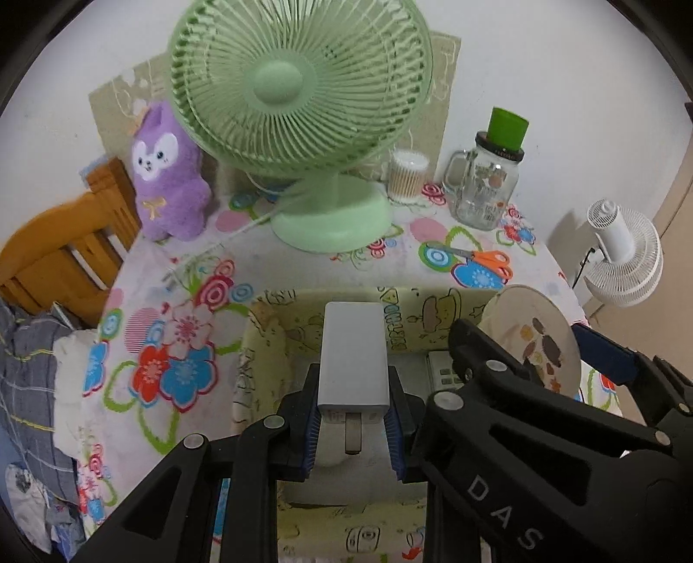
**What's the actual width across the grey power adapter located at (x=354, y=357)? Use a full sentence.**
The grey power adapter located at (x=354, y=357) is approximately 2.5cm in width.

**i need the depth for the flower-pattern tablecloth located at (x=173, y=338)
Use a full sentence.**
From the lens, the flower-pattern tablecloth located at (x=173, y=338) is about 25.2cm away.

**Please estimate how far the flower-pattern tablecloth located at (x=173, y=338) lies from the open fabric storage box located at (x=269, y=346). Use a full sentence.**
The 3D distance between the flower-pattern tablecloth located at (x=173, y=338) and the open fabric storage box located at (x=269, y=346) comes to 16.5cm.

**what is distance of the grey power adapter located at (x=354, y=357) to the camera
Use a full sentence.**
The grey power adapter located at (x=354, y=357) has a depth from the camera of 9.8cm.

